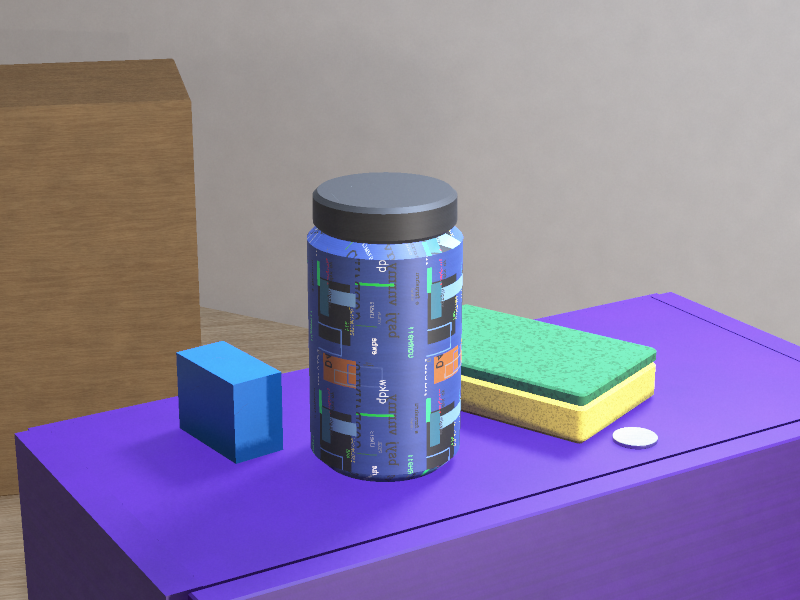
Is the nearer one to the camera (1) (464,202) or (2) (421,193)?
(2) (421,193)

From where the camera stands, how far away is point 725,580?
2.346ft

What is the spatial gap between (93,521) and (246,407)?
83 millimetres

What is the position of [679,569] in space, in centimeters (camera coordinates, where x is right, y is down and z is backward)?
(12.2, 11.7, -69.7)

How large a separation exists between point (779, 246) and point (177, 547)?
3160 millimetres

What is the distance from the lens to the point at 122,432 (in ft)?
2.353

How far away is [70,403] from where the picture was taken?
3346 millimetres

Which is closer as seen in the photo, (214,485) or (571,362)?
(214,485)

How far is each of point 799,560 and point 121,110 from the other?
258.8cm

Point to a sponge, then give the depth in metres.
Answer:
[549,375], 0.717 metres

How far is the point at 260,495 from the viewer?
65.7cm

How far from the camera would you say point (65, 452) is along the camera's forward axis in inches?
27.39

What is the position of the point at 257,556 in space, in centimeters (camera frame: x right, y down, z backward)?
(-5.4, 9.7, -60.8)

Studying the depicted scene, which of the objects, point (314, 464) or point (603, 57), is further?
point (603, 57)

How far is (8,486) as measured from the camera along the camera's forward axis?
3.377m

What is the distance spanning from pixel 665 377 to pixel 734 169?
2.930 metres

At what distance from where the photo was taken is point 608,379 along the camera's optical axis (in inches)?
28.09

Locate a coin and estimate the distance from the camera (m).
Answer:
(635, 438), 0.707 m

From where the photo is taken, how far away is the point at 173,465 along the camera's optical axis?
685 mm
